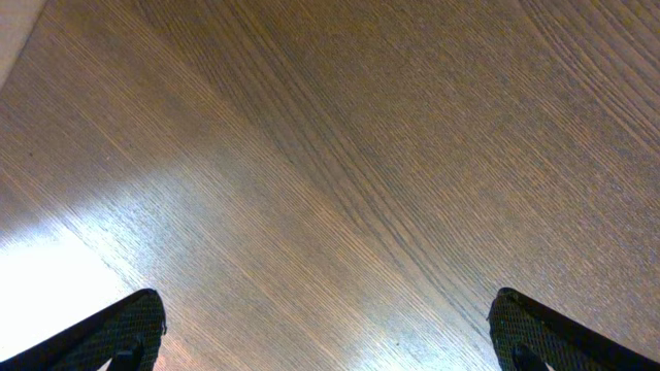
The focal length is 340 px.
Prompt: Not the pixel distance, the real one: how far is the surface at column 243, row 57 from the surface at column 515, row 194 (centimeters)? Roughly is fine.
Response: Approx. 21 cm.

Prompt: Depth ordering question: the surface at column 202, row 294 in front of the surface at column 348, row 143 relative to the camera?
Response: No.

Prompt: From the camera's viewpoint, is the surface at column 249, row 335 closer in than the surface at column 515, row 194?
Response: No.

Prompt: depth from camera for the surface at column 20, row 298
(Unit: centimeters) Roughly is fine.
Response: Approx. 33 cm.

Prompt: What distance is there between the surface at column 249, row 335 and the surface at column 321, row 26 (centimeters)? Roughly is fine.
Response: Approx. 26 cm.

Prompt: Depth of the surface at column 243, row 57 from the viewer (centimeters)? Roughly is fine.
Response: Approx. 24 cm.

